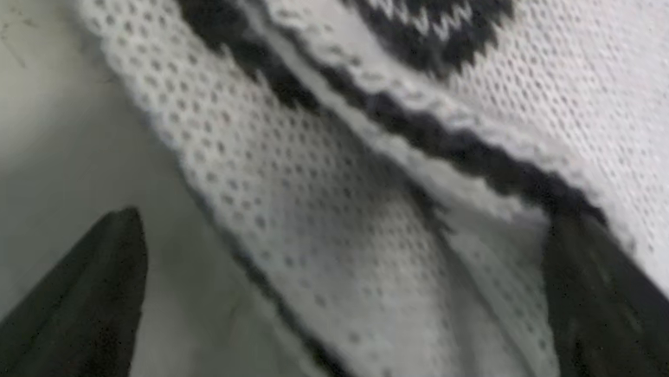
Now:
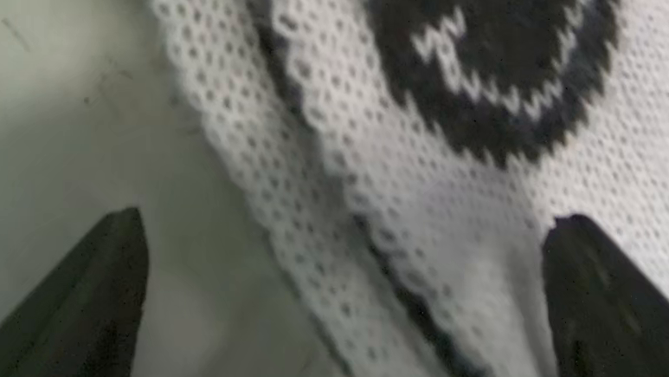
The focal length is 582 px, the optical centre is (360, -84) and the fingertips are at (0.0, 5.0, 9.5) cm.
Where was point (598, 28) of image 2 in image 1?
out of view
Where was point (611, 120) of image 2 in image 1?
[521, 41]
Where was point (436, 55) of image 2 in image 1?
out of view
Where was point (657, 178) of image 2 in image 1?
[567, 95]
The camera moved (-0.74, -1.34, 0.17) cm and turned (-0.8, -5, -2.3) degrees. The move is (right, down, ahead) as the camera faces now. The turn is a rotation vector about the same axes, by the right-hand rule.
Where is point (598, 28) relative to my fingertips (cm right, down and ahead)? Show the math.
Same point in image 1: out of view, so can't triangulate
Depth ~ 12.1 cm
Right of the camera = (x - centre x) * depth / focal length = (598 - 360) * 12.1 / 582 = 4.9 cm
Down from the camera = (y - centre y) * depth / focal length = (28 - (-84)) * 12.1 / 582 = 2.3 cm
Offset = (right, down, depth) - fingertips = (4.9, 2.3, 12.1) - (0.0, 5.0, 9.5) = (4.9, -2.7, 2.6) cm
Would the fingertips close on that exact spot? no
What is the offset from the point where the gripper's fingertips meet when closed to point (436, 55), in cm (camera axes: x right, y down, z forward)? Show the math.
Same point in image 1: out of view, so can't triangulate
Depth ~ 9.6 cm
Right of the camera ~ 1.3 cm
Down from the camera ~ 2.1 cm
Offset = (right, down, depth) - fingertips = (1.3, 2.1, 9.6) - (0.0, 5.0, 9.5) = (1.3, -2.9, 0.1) cm
Would the fingertips close on that exact spot? no
